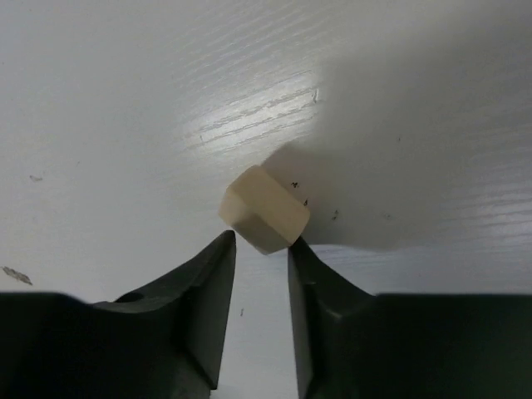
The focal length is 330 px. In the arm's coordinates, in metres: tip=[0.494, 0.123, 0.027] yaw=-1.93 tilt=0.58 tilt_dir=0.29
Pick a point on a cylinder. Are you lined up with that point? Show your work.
Cylinder: pixel (263, 219)
Spot straight below the gripper: (260, 238)
Gap right in the image ≈ 0.009 m
Gap up in the image ≈ 0.019 m
Image right, in the arm's axes = (cos(yaw), sin(yaw)) = (cos(-1.93), sin(-1.93)) = (-0.352, -0.936)
Image up, in the arm's axes = (-sin(yaw), cos(yaw)) = (0.936, -0.352)
Move = gap right × image right + gap up × image up = 0.009 × (-0.352, -0.936) + 0.019 × (0.936, -0.352) = (0.015, -0.015) m
Goal = tip + move = (0.494, 0.123) + (0.015, -0.015) = (0.509, 0.108) m
Distance to move = √(0.015² + (-0.015)²) = 0.021 m
Lined up (within 0.02 m)? 0.021 ≥ 0.02, so no
